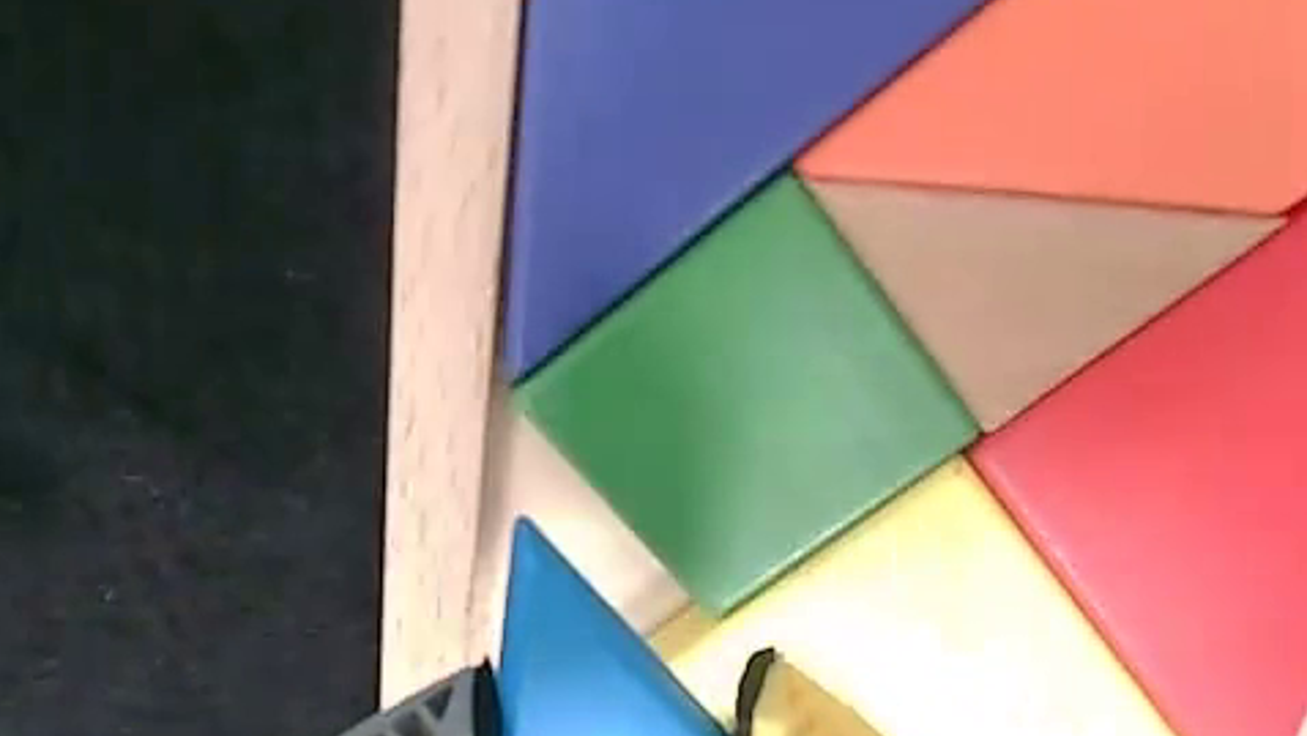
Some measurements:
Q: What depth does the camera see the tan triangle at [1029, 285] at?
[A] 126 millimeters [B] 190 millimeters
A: [A]
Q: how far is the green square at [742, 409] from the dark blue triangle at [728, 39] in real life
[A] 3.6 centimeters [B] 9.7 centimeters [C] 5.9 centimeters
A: [A]
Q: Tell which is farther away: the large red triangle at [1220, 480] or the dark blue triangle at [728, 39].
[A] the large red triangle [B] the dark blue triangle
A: [A]
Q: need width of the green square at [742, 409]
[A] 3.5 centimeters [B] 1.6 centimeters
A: [A]
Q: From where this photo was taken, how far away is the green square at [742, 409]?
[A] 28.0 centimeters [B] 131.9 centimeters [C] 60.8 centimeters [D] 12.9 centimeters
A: [D]
